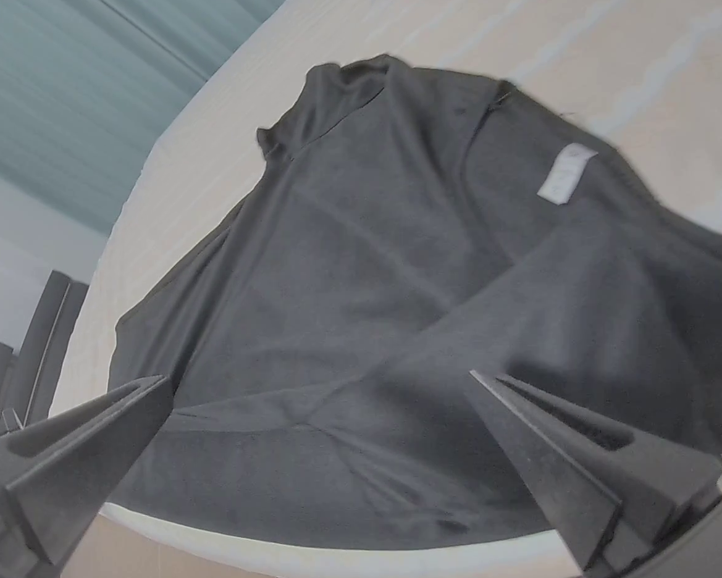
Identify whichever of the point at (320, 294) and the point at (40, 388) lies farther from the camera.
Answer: The point at (40, 388)
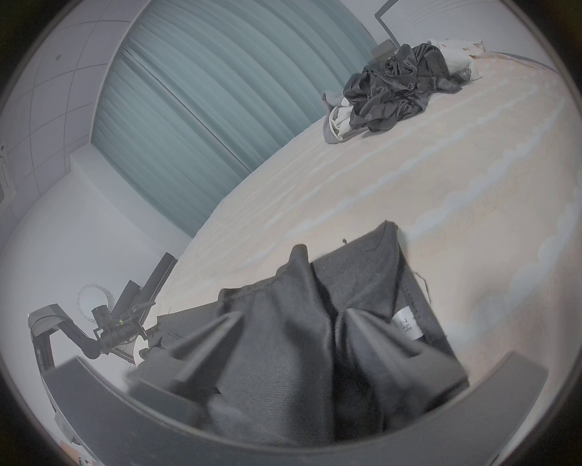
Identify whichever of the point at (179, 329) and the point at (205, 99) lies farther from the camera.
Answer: The point at (205, 99)
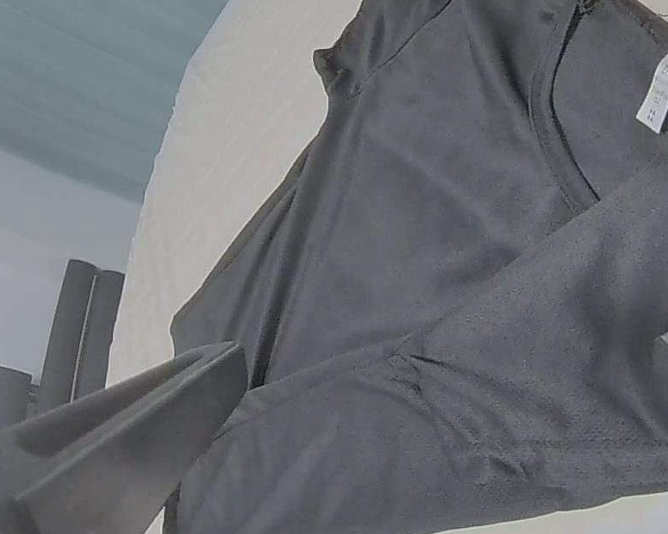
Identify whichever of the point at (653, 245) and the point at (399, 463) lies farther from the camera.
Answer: The point at (399, 463)
